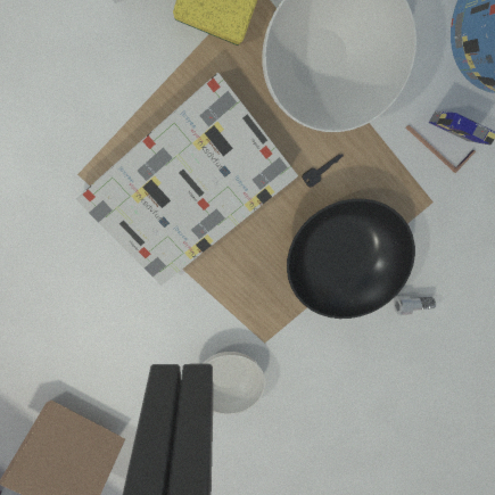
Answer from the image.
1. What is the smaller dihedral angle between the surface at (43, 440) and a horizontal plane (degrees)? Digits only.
52
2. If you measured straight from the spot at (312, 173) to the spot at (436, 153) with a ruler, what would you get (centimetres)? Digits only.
14.4
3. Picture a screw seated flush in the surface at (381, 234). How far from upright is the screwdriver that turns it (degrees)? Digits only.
37
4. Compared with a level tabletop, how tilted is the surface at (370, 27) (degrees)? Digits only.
46
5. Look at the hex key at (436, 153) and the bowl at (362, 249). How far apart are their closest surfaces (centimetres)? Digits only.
8.6
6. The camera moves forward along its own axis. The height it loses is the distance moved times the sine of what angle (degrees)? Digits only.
68
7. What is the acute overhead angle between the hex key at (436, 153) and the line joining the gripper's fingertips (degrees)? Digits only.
39
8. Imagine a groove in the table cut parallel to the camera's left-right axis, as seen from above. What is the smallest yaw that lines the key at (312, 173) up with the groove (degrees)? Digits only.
36
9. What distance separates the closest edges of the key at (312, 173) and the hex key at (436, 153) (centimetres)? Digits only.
7.5
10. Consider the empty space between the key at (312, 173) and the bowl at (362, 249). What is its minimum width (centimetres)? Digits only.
3.1
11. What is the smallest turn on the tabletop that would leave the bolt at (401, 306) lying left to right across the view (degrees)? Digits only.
3
